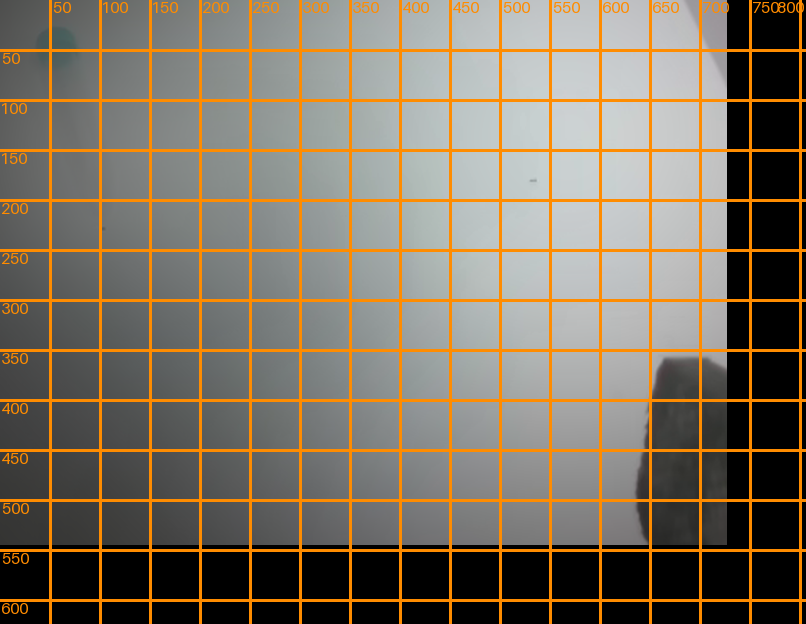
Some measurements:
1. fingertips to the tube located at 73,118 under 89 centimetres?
Yep.
